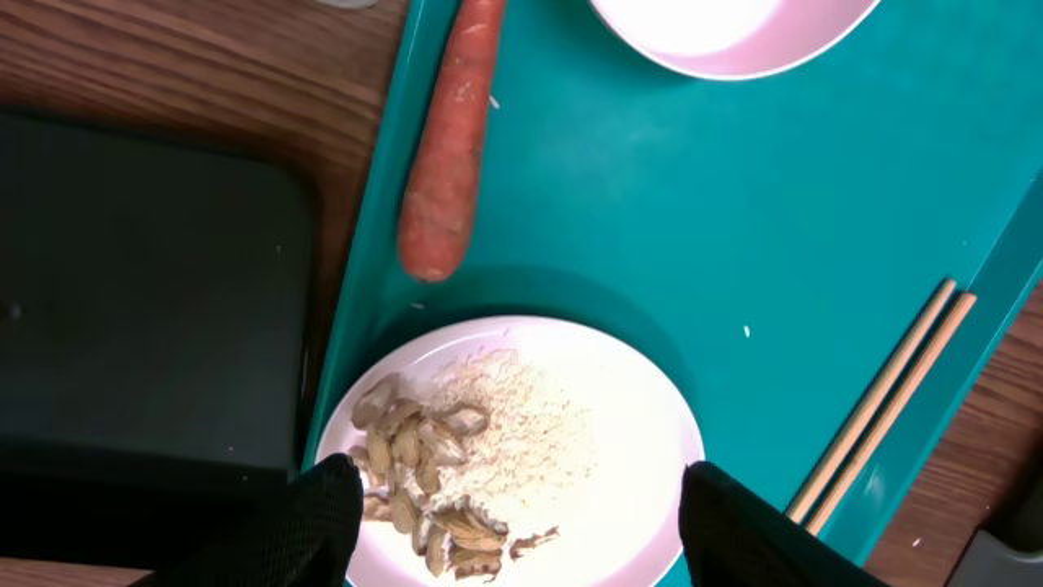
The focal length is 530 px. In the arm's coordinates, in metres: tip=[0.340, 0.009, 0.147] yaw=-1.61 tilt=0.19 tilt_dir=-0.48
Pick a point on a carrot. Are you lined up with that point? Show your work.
Carrot: pixel (440, 203)
Going straight down, the gripper lands at: (493, 276)
Gap right in the picture: about -0.020 m
Gap up in the picture: about 0.036 m
Picture right, in the arm's axes = (cos(yaw), sin(yaw)) = (cos(-1.61), sin(-1.61)) = (-0.039, -0.999)
Picture up, in the arm's axes = (-sin(yaw), cos(yaw)) = (0.999, -0.039)
Move = gap right * picture right + gap up * picture up = -0.020 * (-0.039, -0.999) + 0.036 * (0.999, -0.039) = (0.037, 0.019) m
Goal = tip + move = (0.340, 0.009) + (0.037, 0.019) = (0.377, 0.028) m
Length of the move = sqrt(0.037^2 + 0.019^2) = 0.042 m
Lined up (within 0.02 m)? 0.042 >= 0.02, so no
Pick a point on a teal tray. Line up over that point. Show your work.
Teal tray: pixel (704, 209)
Going straight down, the gripper lands at: (493, 276)
Gap right in the picture: about 0.094 m
Gap up in the picture: about 0.031 m
Picture right, in the arm's axes = (cos(yaw), sin(yaw)) = (cos(-1.61), sin(-1.61)) = (-0.039, -0.999)
Picture up, in the arm's axes = (-sin(yaw), cos(yaw)) = (0.999, -0.039)
Move = gap right * picture right + gap up * picture up = 0.094 * (-0.039, -0.999) + 0.031 * (0.999, -0.039) = (0.027, -0.095) m
Goal = tip + move = (0.340, 0.009) + (0.027, -0.095) = (0.367, -0.086) m
Length of the move = sqrt(0.027^2 + (-0.095)^2) = 0.099 m
Lined up to begin with (within 0.02 m)? 0.099 >= 0.02, so no
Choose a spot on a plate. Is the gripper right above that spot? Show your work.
Plate: pixel (616, 547)
Going straight down, the gripper lands at: (493, 276)
Gap right in the picture: about 0.065 m
Gap up in the picture: about -0.149 m
Picture right, in the arm's axes = (cos(yaw), sin(yaw)) = (cos(-1.61), sin(-1.61)) = (-0.039, -0.999)
Picture up, in the arm's axes = (-sin(yaw), cos(yaw)) = (0.999, -0.039)
Move = gap right * picture right + gap up * picture up = 0.065 * (-0.039, -0.999) + (-0.149) * (0.999, -0.039) = (-0.151, -0.059) m
Goal = tip + move = (0.340, 0.009) + (-0.151, -0.059) = (0.189, -0.050) m
Length of the move = sqrt((-0.151)^2 + (-0.059)^2) = 0.162 m
Lined up (within 0.02 m)? 0.162 >= 0.02, so no
